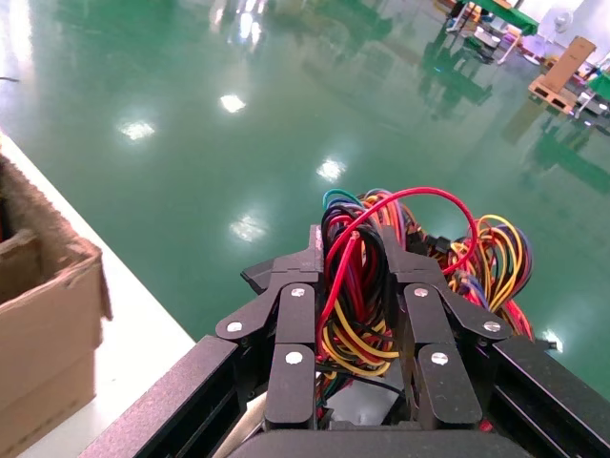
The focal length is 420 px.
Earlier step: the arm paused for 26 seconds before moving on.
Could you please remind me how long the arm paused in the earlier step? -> The arm paused for 26 seconds.
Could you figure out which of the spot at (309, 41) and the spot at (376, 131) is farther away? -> The spot at (309, 41)
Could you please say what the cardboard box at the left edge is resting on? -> A white surface.
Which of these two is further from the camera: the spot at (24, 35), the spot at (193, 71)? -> The spot at (193, 71)
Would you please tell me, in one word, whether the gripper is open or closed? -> Closed
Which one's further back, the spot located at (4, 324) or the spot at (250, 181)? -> The spot at (250, 181)
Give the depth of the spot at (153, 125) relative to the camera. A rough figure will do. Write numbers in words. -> Two hundred twenty-four centimetres
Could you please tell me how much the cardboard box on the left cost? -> Can't tell from the photo.
